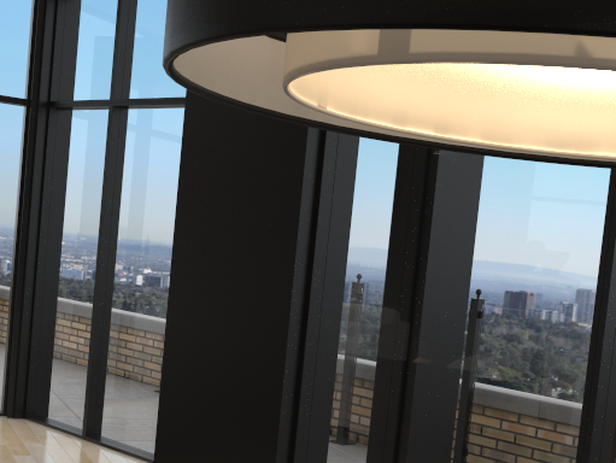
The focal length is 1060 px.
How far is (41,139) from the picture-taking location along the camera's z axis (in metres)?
7.02

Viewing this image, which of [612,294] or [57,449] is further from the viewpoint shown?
[57,449]

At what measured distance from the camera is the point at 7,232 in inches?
279

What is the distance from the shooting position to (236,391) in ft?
11.8

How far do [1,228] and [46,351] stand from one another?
841 millimetres

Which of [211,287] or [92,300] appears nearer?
[211,287]

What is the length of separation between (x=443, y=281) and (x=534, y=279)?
328mm

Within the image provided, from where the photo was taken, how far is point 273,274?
352 cm

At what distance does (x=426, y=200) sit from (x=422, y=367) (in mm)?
503

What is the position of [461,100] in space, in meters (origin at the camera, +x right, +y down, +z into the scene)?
(0.09, -0.08, 0.66)

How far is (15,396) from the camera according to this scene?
699 centimetres

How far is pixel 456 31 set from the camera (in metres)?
0.52

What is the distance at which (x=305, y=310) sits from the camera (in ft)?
11.4

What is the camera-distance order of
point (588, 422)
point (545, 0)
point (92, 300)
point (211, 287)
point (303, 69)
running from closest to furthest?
point (545, 0), point (303, 69), point (588, 422), point (211, 287), point (92, 300)

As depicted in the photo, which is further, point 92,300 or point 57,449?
point 92,300

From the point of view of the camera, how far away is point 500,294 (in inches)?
118

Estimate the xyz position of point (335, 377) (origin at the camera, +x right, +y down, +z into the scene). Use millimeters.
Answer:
(89, 476, 3441)

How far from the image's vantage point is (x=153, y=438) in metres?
6.09

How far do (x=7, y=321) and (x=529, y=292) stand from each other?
492 cm

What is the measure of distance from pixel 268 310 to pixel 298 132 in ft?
1.93

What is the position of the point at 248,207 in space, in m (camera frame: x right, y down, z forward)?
(-0.20, -0.08, 3.63)

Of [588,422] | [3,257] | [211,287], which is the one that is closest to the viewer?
[588,422]

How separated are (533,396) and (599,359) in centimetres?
27
